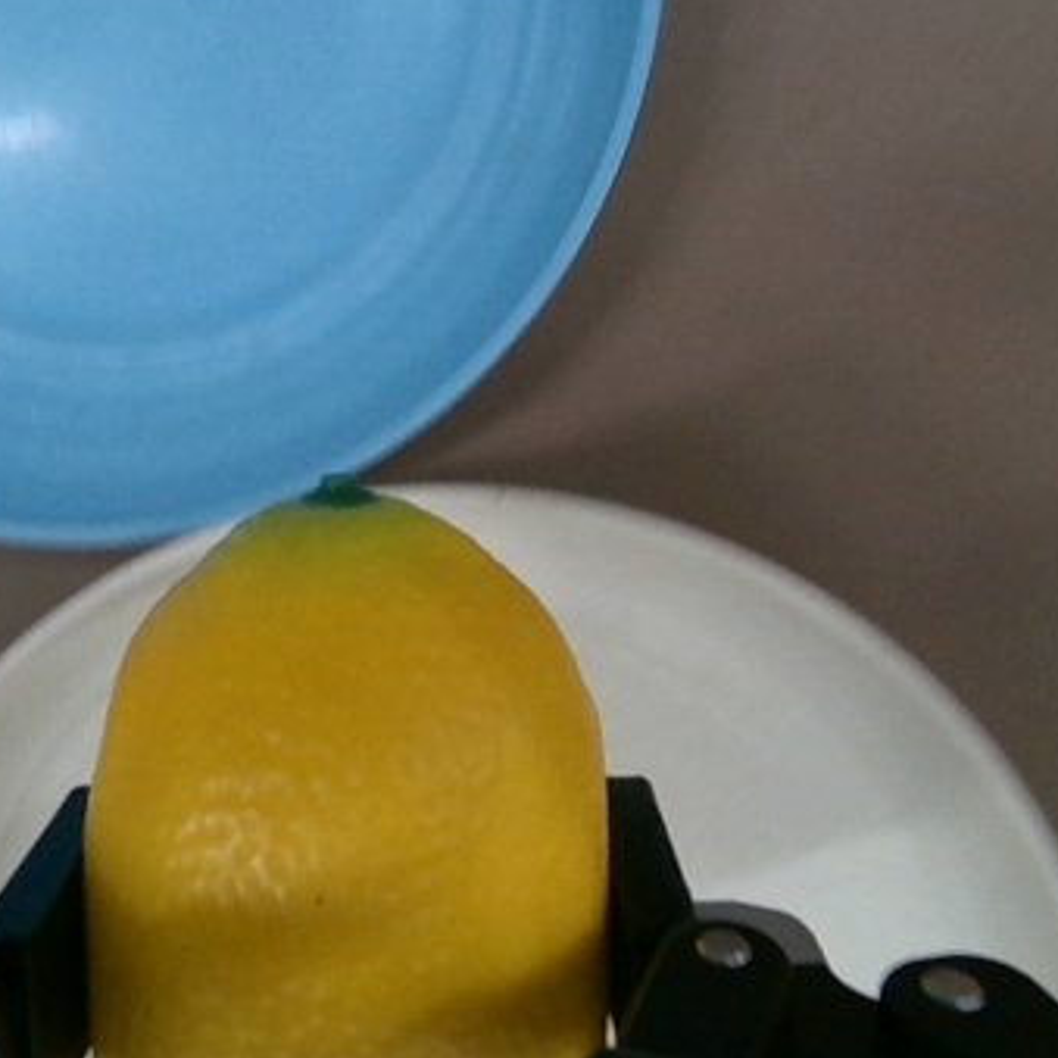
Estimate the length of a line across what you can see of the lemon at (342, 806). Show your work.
Actual span ~ 5.3 cm
Opposite edges: (92, 806), (603, 806)
Span in the image = 603 - 92 = 511 px
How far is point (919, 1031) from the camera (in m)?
0.100
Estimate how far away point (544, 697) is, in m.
0.127
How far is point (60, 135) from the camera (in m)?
0.214
